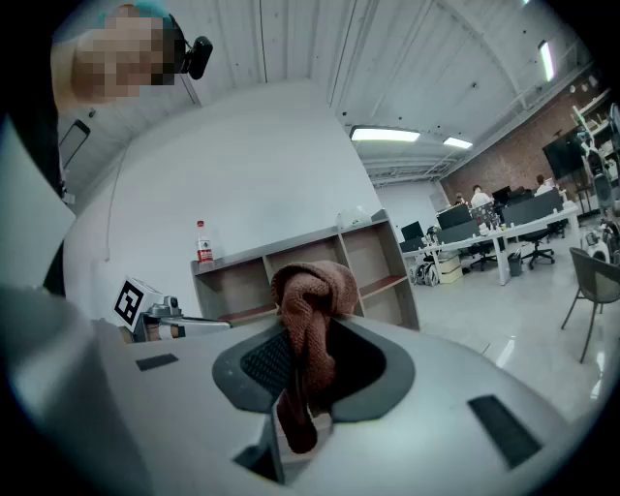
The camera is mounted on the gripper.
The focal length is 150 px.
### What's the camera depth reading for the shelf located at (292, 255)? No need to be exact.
27 in

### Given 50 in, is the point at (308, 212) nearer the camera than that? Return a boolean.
True

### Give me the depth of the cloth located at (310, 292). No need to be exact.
4 in

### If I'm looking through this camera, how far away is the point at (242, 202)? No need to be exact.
28 in

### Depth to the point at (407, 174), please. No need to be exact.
146 in

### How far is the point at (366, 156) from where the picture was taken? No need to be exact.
107 in

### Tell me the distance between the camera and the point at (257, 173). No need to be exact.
29 in

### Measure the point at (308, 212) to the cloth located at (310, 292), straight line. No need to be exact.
26 in

